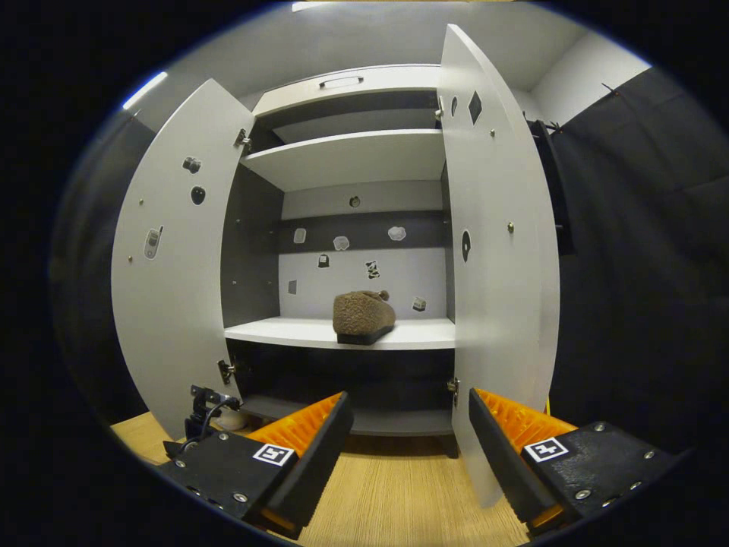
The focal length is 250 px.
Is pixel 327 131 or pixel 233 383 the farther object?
pixel 327 131

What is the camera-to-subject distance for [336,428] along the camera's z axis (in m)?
0.112

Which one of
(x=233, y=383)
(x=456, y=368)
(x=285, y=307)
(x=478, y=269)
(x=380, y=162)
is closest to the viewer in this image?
(x=478, y=269)

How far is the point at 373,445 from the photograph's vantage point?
45.4 cm

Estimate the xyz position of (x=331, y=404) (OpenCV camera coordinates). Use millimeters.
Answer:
(-25, 93, 132)

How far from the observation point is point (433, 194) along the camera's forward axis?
672mm

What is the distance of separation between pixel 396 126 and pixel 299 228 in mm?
468

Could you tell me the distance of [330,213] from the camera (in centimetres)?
73.5

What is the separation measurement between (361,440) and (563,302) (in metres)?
0.828

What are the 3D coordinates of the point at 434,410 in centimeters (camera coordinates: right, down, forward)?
(14.1, 34.3, 43.8)

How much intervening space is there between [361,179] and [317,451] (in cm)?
73.8

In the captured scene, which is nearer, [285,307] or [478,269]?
[478,269]

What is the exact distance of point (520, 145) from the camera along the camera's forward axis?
0.377 ft

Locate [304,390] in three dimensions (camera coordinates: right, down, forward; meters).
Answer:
(-0.172, 0.346, 0.567)

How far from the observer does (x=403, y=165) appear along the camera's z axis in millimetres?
588

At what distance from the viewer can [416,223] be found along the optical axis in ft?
2.233

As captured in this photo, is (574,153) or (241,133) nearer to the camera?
(241,133)

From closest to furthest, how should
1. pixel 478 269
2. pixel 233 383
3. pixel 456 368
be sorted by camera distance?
pixel 478 269, pixel 456 368, pixel 233 383

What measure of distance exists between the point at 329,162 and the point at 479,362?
23.72 inches

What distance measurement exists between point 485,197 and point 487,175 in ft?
0.086

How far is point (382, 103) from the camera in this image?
19.24 inches

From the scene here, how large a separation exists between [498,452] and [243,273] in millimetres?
628

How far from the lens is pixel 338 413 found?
121 mm
